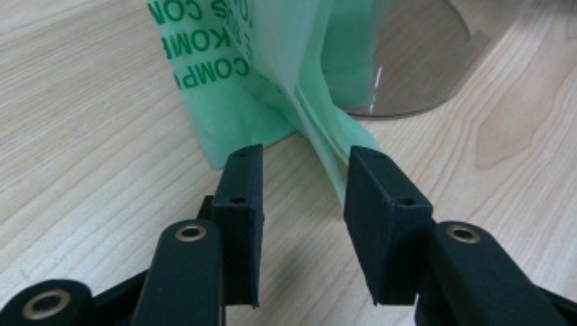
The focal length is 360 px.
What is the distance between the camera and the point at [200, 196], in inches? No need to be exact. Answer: About 6in.
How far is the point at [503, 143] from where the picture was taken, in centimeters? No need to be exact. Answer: About 17cm.
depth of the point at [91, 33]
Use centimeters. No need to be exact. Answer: About 18cm.
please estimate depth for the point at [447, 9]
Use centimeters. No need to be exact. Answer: About 22cm.
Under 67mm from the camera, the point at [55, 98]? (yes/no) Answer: No.
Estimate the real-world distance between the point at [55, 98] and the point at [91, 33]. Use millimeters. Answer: About 45mm.
